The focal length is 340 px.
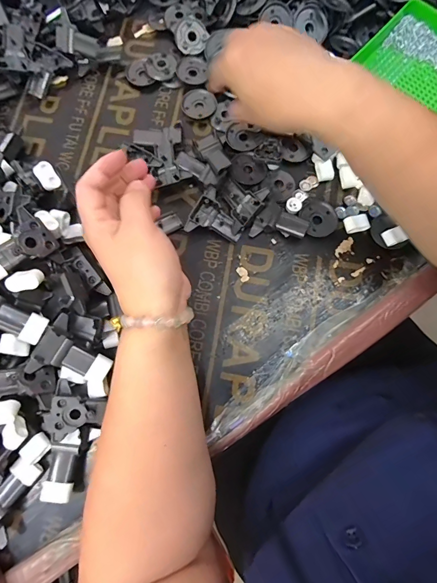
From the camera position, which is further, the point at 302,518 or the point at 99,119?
the point at 99,119

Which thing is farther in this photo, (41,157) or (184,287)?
(41,157)

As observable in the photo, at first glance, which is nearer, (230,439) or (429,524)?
(429,524)

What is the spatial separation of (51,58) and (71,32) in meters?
0.040

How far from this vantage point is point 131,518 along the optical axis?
0.249 metres

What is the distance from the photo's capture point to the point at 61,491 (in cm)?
30.1

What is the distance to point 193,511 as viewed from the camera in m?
0.274

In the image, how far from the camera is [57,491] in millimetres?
300

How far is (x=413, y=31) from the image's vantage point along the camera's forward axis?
41.9cm

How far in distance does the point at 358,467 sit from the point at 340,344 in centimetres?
12.7

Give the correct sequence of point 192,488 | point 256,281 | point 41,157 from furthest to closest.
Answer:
point 41,157 > point 256,281 > point 192,488

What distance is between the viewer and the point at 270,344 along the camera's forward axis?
1.161 ft

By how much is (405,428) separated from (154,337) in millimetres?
195

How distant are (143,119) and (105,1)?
0.172 metres

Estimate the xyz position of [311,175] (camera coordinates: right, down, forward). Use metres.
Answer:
(0.110, -0.138, 0.398)

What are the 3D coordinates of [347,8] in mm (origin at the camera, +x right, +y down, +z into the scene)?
(155, -341, 404)

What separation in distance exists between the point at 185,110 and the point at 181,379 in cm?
32.9

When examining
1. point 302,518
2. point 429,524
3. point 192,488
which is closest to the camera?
point 429,524

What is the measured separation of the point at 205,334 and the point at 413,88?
39.1cm

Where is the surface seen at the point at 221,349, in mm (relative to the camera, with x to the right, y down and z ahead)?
(3, 61, 353)

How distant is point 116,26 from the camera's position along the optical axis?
0.452m

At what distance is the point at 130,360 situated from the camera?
0.852 ft

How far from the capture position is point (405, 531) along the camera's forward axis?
0.605 ft
